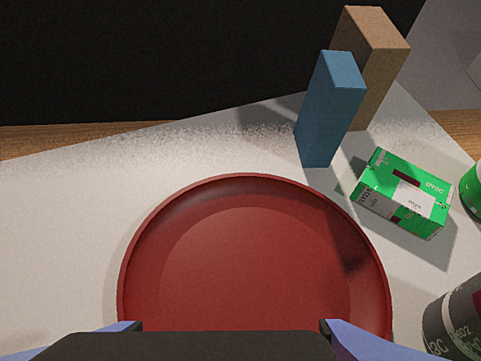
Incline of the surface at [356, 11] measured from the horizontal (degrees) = 0
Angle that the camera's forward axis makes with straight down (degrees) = 38
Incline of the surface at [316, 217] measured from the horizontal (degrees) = 22
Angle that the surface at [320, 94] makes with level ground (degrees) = 90
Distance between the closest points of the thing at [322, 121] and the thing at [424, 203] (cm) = 2.9
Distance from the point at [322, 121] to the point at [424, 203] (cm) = 11.1
